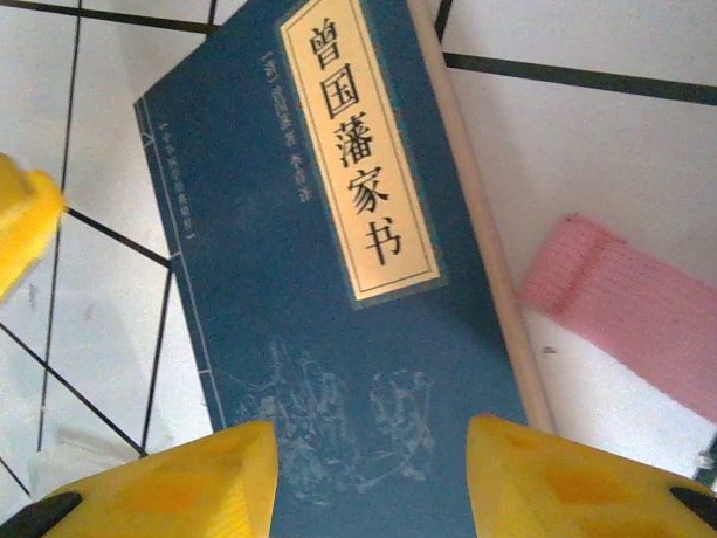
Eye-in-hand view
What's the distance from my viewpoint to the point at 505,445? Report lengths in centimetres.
7.6 cm.
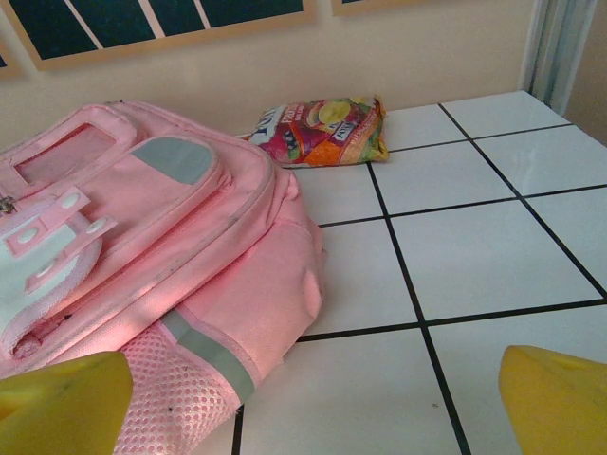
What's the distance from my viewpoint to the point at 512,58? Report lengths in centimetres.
44.0 cm.
